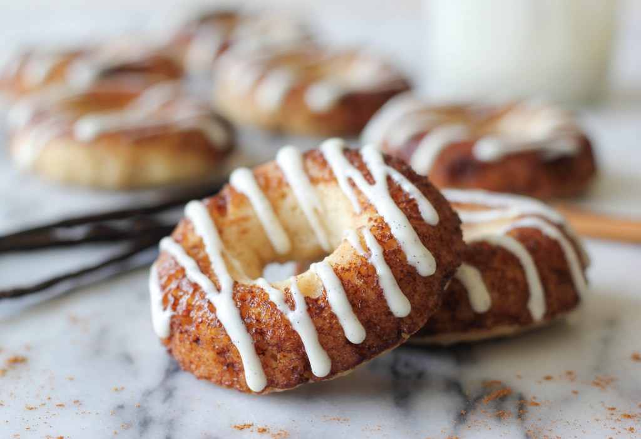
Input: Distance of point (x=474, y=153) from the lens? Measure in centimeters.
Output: 38.2 cm.
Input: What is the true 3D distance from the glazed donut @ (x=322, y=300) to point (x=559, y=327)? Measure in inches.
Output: 3.0 in.
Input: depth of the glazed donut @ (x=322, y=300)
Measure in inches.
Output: 10.7 in.
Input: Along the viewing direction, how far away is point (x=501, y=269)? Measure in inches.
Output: 11.7 in.
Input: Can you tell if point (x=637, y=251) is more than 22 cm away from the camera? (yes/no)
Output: Yes.
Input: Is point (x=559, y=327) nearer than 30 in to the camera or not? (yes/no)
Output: Yes.
